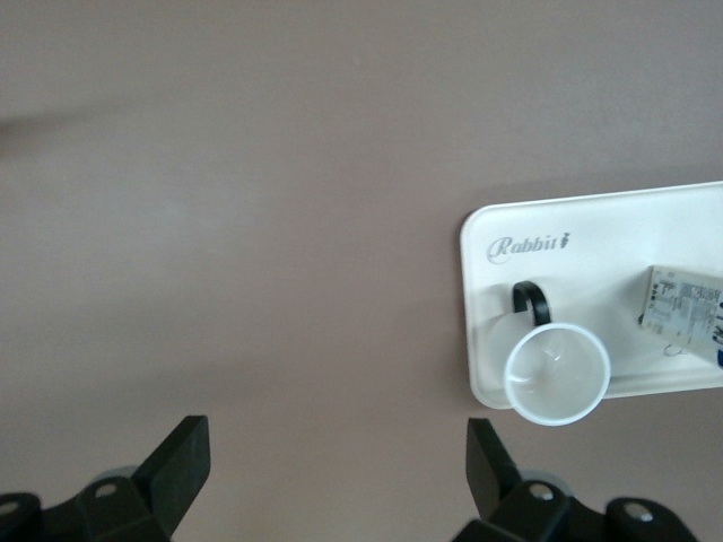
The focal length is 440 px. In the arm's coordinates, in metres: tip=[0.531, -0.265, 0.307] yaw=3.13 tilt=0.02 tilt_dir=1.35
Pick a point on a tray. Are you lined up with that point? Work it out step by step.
Tray: at (588, 226)
Spot straight below the gripper: (357, 302)
Error right in the picture ≈ 0.245 m
Error up in the picture ≈ 0.077 m
Picture right, in the arm's axes = (cos(yaw), sin(yaw)) = (cos(3.13), sin(3.13)) = (-1.000, 0.012)
Picture up, in the arm's axes = (-sin(yaw), cos(yaw)) = (-0.012, -1.000)
Move = error right * picture right + error up * picture up = 0.245 * (-1.000, 0.012) + 0.077 * (-0.012, -1.000) = (-0.246, -0.074) m
New position = tip + move = (0.531, -0.265) + (-0.246, -0.074) = (0.285, -0.339) m
Length of the move = sqrt((-0.246)^2 + (-0.074)^2) = 0.257 m
Lined up (within 0.02 m)? 0.257 >= 0.02, so no
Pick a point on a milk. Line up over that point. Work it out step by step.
Milk: at (688, 311)
Spot straight below the gripper: (357, 302)
Error right in the picture ≈ 0.314 m
Error up in the picture ≈ -0.004 m
Picture right, in the arm's axes = (cos(yaw), sin(yaw)) = (cos(3.13), sin(3.13)) = (-1.000, 0.012)
Picture up, in the arm's axes = (-sin(yaw), cos(yaw)) = (-0.012, -1.000)
Move = error right * picture right + error up * picture up = 0.314 * (-1.000, 0.012) + (-0.004) * (-0.012, -1.000) = (-0.314, 0.008) m
New position = tip + move = (0.531, -0.265) + (-0.314, 0.008) = (0.217, -0.257) m
Length of the move = sqrt((-0.314)^2 + 0.008^2) = 0.314 m
Lined up already (within 0.02 m)? 0.314 >= 0.02, so no
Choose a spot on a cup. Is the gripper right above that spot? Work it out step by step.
Cup: at (556, 374)
Spot straight below the gripper: (357, 302)
Error right in the picture ≈ 0.214 m
Error up in the picture ≈ -0.082 m
Picture right, in the arm's axes = (cos(yaw), sin(yaw)) = (cos(3.13), sin(3.13)) = (-1.000, 0.012)
Picture up, in the arm's axes = (-sin(yaw), cos(yaw)) = (-0.012, -1.000)
Move = error right * picture right + error up * picture up = 0.214 * (-1.000, 0.012) + (-0.082) * (-0.012, -1.000) = (-0.213, 0.085) m
New position = tip + move = (0.531, -0.265) + (-0.213, 0.085) = (0.318, -0.180) m
Length of the move = sqrt((-0.213)^2 + 0.085^2) = 0.229 m
Lined up (within 0.02 m)? 0.229 >= 0.02, so no
